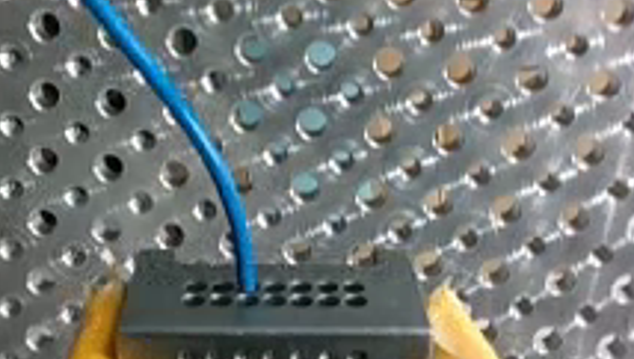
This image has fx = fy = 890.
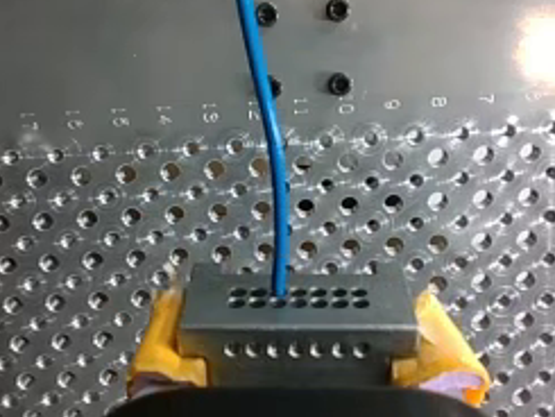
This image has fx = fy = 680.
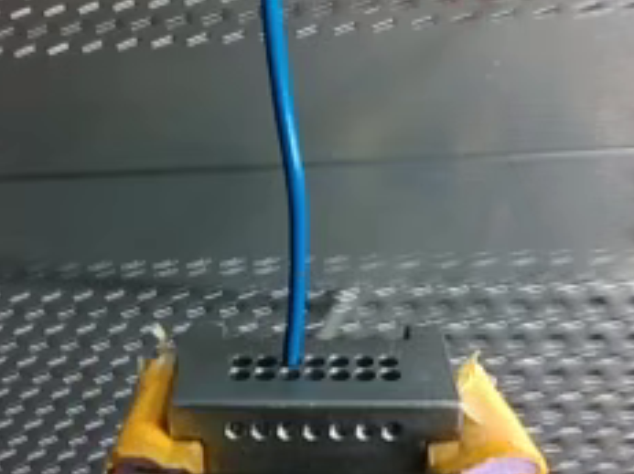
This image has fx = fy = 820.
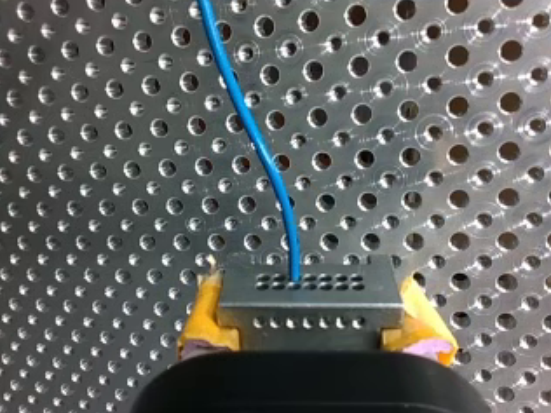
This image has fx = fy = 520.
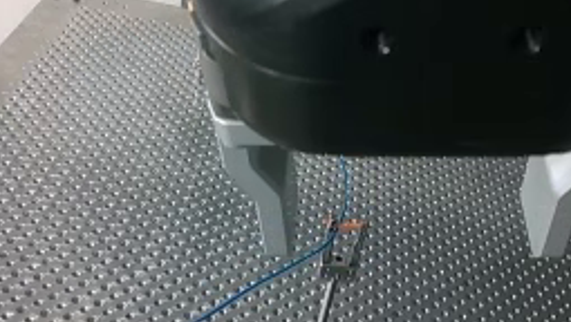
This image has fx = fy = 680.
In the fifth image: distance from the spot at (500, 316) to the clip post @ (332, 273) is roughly twenty-four centimetres
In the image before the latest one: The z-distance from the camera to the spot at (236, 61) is twenty-four centimetres.
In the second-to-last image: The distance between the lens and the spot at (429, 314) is thirteen centimetres.
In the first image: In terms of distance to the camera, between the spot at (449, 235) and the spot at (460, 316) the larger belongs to the spot at (449, 235).
